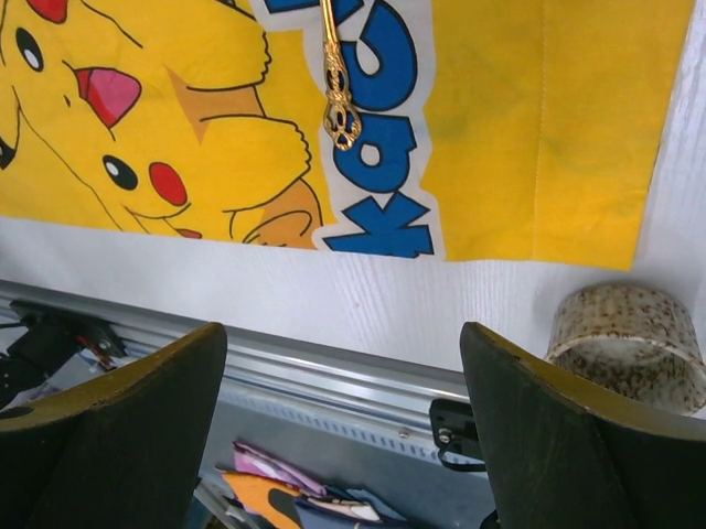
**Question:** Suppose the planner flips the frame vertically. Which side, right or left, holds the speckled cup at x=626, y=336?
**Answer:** Right.

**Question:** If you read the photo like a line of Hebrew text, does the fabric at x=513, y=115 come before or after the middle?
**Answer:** Before.

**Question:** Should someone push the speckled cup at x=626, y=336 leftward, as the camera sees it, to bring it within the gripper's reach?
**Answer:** Yes.

